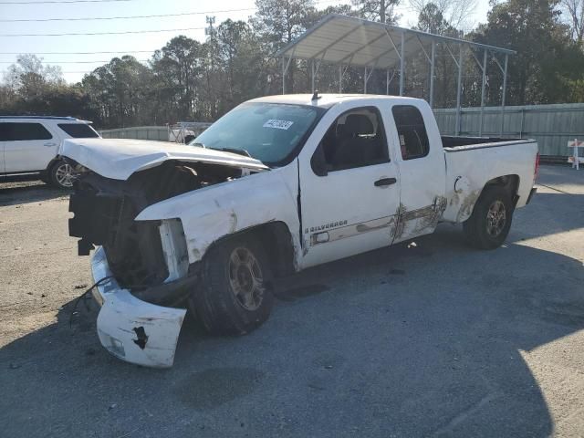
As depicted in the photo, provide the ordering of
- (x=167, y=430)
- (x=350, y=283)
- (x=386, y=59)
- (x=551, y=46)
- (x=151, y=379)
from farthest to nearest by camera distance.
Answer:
(x=551, y=46), (x=386, y=59), (x=350, y=283), (x=151, y=379), (x=167, y=430)

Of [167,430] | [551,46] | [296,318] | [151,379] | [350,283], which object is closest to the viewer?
[167,430]

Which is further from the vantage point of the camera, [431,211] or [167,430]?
[431,211]

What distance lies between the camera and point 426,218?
5.71 m

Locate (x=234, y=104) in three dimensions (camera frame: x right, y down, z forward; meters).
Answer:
(-5.52, -11.08, 48.16)

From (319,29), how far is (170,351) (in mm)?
14875

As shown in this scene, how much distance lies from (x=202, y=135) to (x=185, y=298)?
2.40 meters

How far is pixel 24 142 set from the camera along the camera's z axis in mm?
12852

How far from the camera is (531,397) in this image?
324cm

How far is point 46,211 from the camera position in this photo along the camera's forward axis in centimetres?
1026

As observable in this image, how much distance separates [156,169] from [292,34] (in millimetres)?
42871

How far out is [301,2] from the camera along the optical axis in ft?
140

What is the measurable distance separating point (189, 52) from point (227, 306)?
175ft

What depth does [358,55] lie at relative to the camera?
20.0m

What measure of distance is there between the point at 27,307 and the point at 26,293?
1.52 feet

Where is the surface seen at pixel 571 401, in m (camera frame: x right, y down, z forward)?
(1.80, 1.18, 3.20)

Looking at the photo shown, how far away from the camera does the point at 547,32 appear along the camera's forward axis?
103 feet

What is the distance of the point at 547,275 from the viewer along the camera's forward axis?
5.77 metres

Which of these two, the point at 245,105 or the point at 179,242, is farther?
the point at 245,105

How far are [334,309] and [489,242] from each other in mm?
3099

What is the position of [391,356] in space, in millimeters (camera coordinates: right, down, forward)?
(754, 1045, 3787)

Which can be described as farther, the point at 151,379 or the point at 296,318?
the point at 296,318

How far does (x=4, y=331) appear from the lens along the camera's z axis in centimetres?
425
